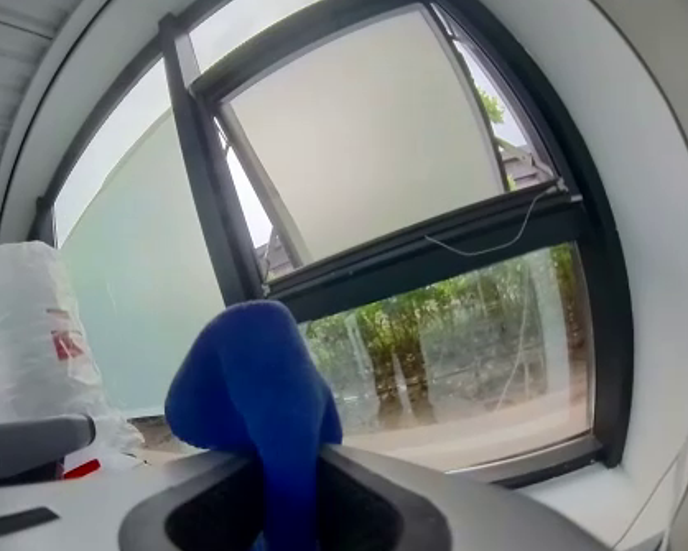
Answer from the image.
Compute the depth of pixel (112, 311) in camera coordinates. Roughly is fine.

Around 93 centimetres.

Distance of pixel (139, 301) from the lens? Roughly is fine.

Around 88 centimetres.

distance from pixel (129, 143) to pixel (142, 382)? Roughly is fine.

Around 120 centimetres.

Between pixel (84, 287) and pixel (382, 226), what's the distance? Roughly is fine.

Around 165 centimetres.

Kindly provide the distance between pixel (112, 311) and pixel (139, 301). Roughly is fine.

Around 27 centimetres.

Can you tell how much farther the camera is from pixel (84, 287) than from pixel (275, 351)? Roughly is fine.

Around 90 centimetres.

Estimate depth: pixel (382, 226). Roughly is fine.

Around 82 centimetres.

